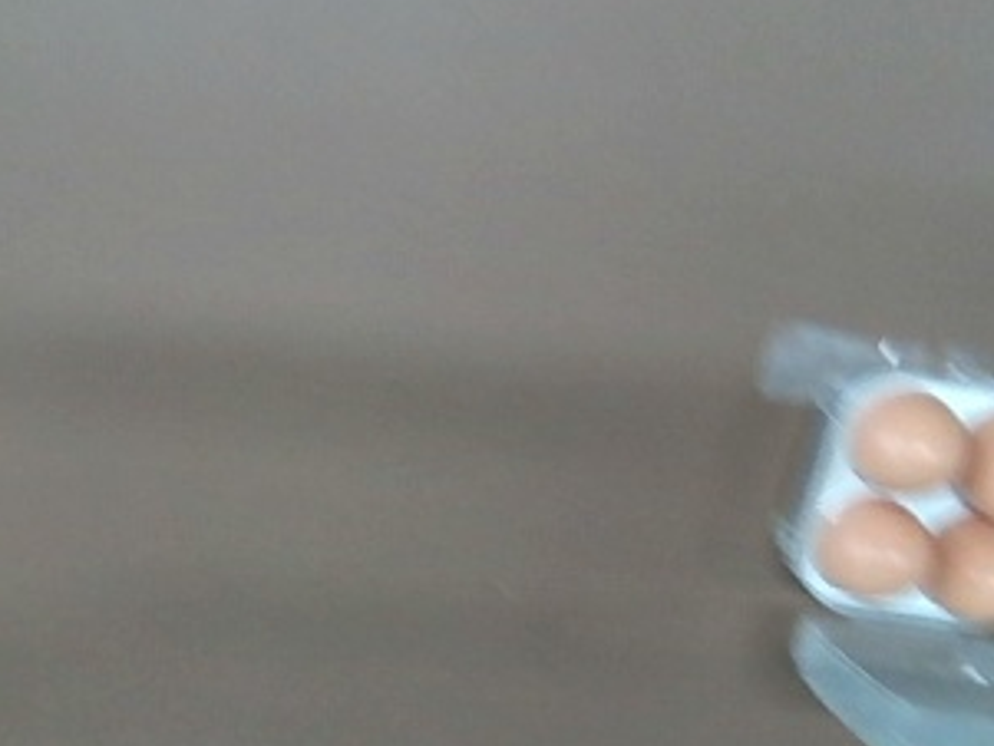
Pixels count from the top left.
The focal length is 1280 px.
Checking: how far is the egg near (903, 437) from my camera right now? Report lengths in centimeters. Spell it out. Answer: Forty-nine centimetres
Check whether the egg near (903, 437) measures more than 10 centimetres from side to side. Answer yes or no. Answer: No
